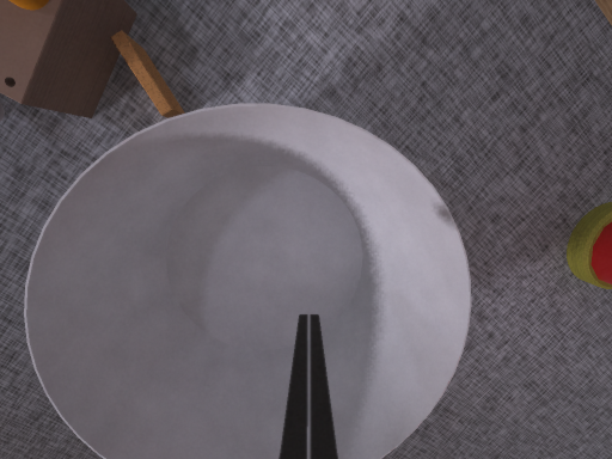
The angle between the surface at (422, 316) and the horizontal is 76 deg.
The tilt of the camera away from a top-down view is 15 deg.
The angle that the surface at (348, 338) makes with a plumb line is 19 deg.
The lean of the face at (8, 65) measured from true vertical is 90 deg.
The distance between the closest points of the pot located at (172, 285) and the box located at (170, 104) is 40 millimeters.
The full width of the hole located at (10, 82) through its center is 5 millimeters.
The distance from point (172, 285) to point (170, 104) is 151 millimeters.
